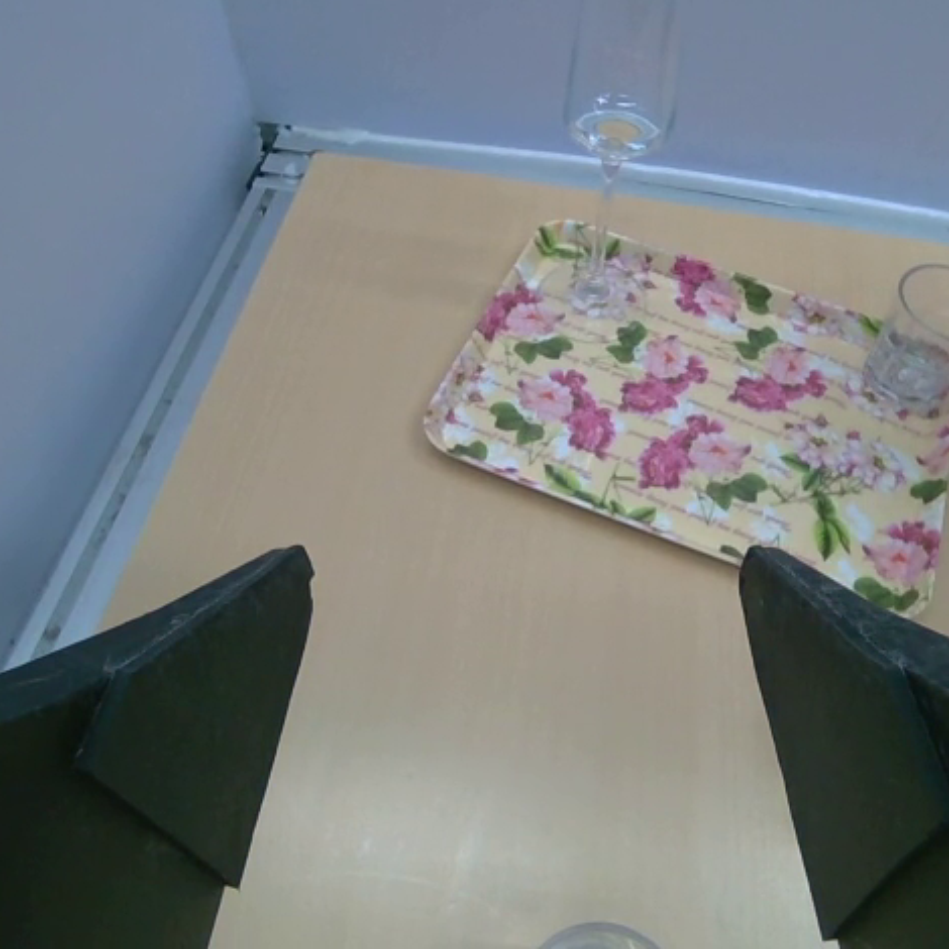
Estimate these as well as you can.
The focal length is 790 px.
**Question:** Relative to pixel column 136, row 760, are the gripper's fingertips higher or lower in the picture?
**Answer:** higher

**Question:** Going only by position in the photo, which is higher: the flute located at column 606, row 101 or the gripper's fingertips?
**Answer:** the flute located at column 606, row 101

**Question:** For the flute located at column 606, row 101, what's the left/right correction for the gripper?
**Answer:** 3.3 centimeters right

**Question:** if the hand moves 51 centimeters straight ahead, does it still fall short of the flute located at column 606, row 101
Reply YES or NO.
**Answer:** NO

